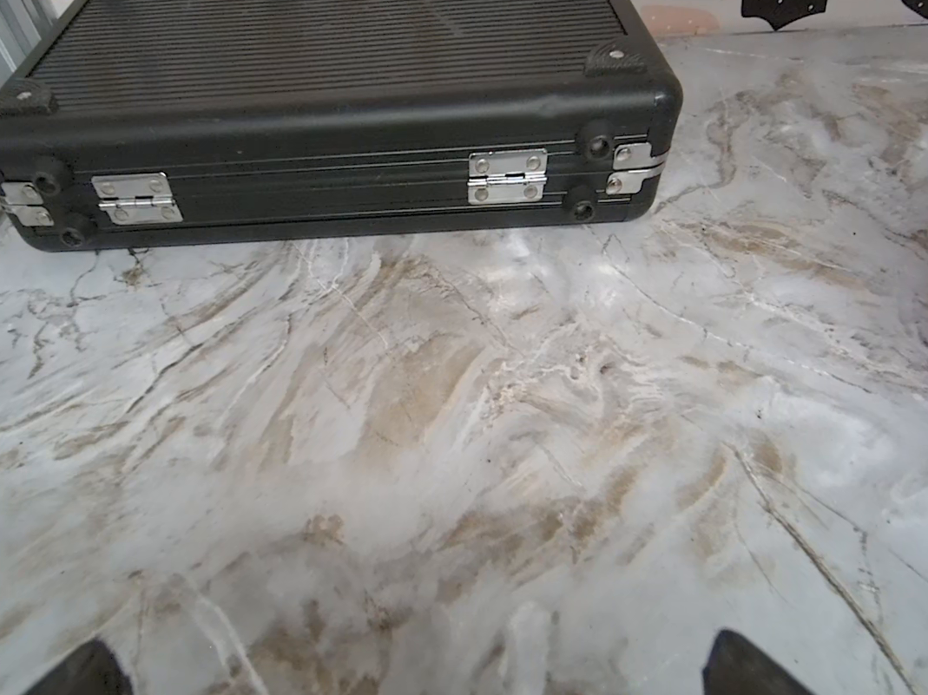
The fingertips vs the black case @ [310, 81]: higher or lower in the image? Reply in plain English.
In the image, the fingertips appear lower than the black case @ [310, 81].

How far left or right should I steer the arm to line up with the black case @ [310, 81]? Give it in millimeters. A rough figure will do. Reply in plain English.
Best guess: 44 mm left.

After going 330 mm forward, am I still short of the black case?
No.

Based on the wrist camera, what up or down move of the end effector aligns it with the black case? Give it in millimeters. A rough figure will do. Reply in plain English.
A correction of 65 mm up.

